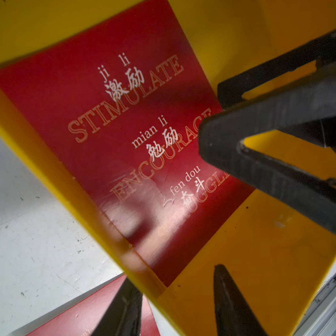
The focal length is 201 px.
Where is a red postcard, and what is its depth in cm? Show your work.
Pixel: (126, 141)
Edges: (76, 34), (223, 223)
Apparent size = sqrt((223 - 76)^2 + (223 - 34)^2) = 239 px
Real size: about 14.0 cm
Depth = focal length * real size / apparent size = 201 * 14.0 / 239 = 11.8 cm
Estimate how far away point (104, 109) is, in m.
0.103
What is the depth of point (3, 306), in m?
0.148
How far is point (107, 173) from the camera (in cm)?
10.5
